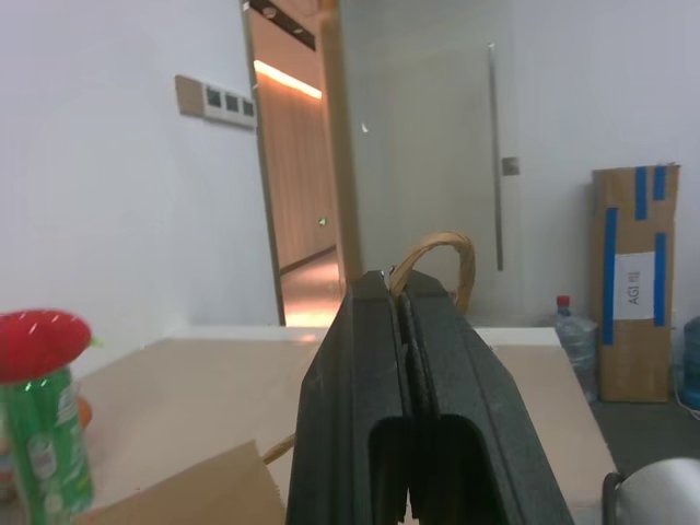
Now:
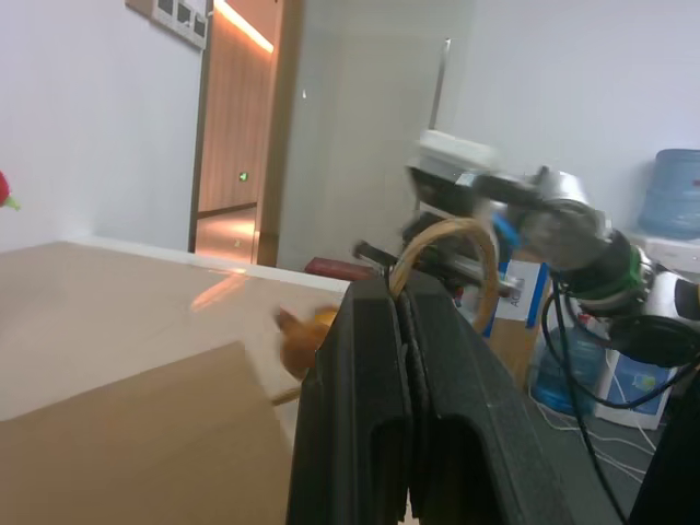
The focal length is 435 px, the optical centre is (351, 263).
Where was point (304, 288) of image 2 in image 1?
hidden
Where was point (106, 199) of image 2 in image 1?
[195, 289]
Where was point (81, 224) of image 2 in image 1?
[178, 317]
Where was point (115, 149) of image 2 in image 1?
[194, 241]
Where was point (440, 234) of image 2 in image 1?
moved
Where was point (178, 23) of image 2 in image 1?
[228, 112]
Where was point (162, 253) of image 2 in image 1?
[252, 330]
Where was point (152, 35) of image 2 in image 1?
[207, 129]
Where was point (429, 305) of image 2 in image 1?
on the gripper
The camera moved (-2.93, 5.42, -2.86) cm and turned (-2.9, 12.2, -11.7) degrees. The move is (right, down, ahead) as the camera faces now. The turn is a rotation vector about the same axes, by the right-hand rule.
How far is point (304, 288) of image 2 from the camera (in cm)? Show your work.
Match in image 1: hidden, so can't triangulate
Depth ≈ 82.2 cm
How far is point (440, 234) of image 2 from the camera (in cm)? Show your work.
Match in image 1: it moved, so can't triangulate
Depth ≈ 8.8 cm
